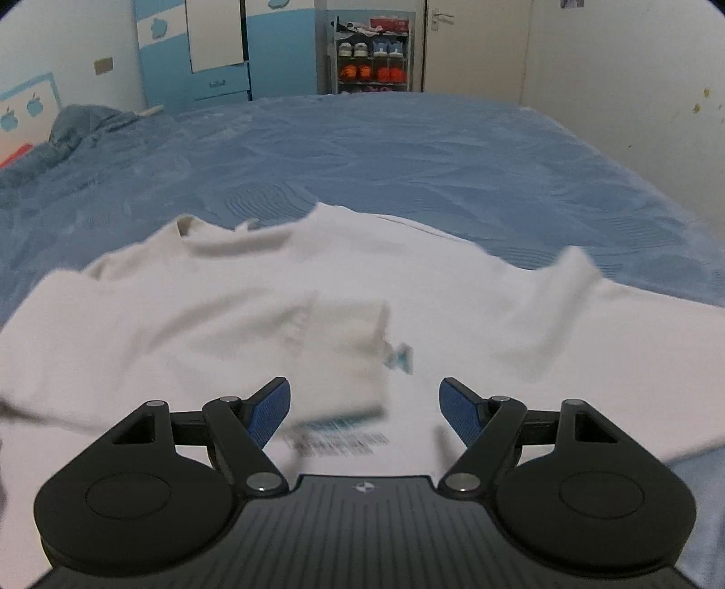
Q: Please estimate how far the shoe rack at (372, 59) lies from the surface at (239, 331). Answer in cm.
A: About 244.2 centimetres, straight-line.
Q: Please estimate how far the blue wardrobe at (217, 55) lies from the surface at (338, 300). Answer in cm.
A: About 214.3 centimetres, straight-line.
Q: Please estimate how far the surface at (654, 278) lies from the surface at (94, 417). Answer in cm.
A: About 48.5 centimetres, straight-line.
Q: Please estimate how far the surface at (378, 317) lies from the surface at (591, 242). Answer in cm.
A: About 24.7 centimetres, straight-line.
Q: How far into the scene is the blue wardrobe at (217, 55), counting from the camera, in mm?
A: About 1483 millimetres.
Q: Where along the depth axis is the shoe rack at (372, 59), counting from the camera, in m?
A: Somewhere near 1.920 metres.
